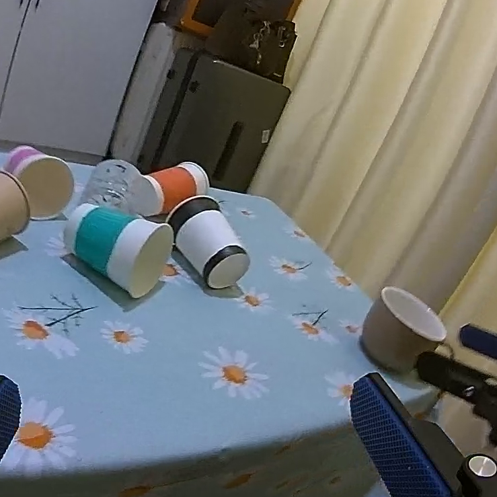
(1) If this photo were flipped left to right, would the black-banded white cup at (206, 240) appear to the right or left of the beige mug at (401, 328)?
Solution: right
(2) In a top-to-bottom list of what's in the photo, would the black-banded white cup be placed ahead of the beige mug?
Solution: yes
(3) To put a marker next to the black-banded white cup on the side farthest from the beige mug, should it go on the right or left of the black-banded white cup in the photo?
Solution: left
